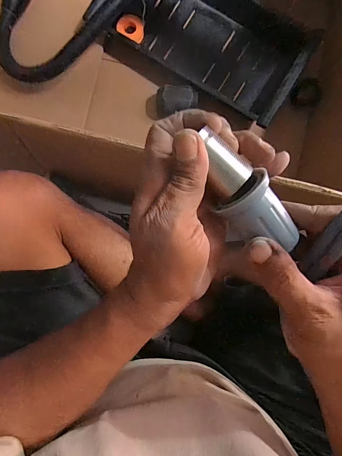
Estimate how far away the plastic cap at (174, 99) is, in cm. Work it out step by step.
Edge pixels: (155, 101), (197, 101)
True size ≈ 8.1 cm
Apparent size = 197 − 155 = 42 px
Focal length ≈ 300 px
Depth = focal length × true size / apparent size = 300 × 8.1 / 42 = 57.9 cm
